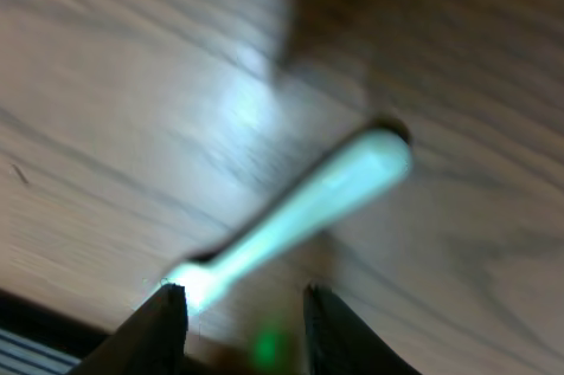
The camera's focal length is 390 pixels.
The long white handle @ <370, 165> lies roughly 7.8 centimetres from the fingertips.
